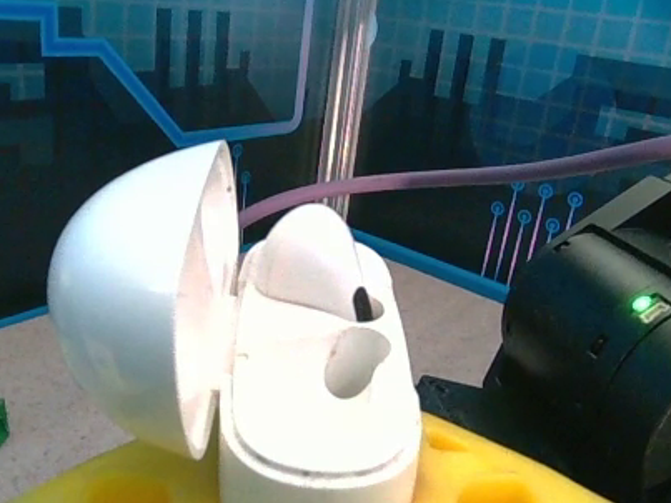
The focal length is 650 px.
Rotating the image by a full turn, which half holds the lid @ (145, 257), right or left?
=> Left
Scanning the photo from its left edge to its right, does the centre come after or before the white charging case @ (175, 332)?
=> After
